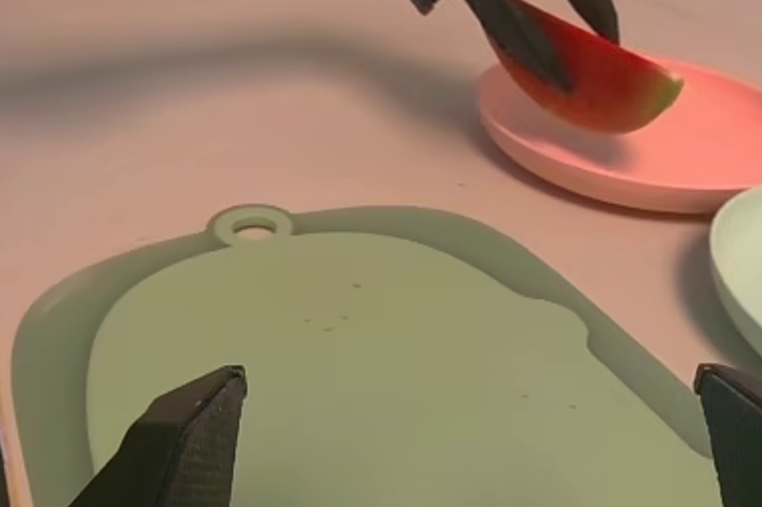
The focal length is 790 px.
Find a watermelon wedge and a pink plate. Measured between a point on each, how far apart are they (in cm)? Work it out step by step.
Watermelon wedge: at (623, 88), depth ~ 38.9 cm
Pink plate: at (729, 136), depth ~ 45.8 cm
Difference across the image ~ 8.2 cm
Depth difference = 45.8 - 38.9 = 6.9 cm
Distance = sqrt(difference across the image**2 + depth difference**2) = sqrt(8.2**2 + 6.9**2) = 10.7 cm
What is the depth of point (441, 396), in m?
0.283
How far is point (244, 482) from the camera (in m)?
0.245
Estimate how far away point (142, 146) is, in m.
0.412
